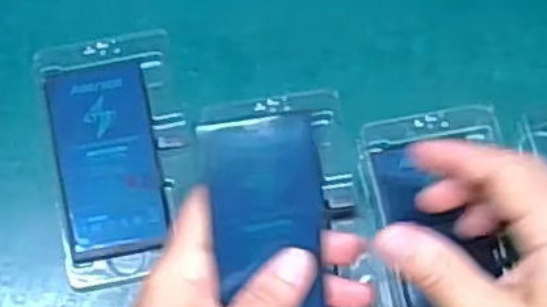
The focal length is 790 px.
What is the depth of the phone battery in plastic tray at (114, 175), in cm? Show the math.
Opposite edges: (93, 64), (123, 257)
Real span ≈ 10.2 cm
Span in pixels = √((123 - 93)² + (257 - 64)²) = 195 px
Distance from the camera = focal length × real span / span in pixels = 790 × 10.2 / 195 = 41.3 cm
